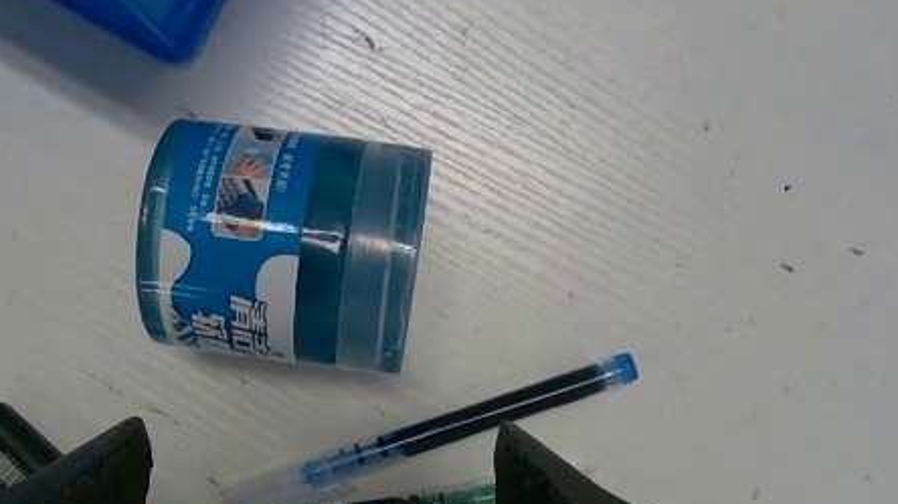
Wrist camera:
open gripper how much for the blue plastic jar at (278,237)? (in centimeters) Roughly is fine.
7 cm
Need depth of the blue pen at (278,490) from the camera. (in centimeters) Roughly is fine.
26 cm
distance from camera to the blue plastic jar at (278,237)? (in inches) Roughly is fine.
8 in
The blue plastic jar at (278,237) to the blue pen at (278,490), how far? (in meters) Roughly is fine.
0.10 m
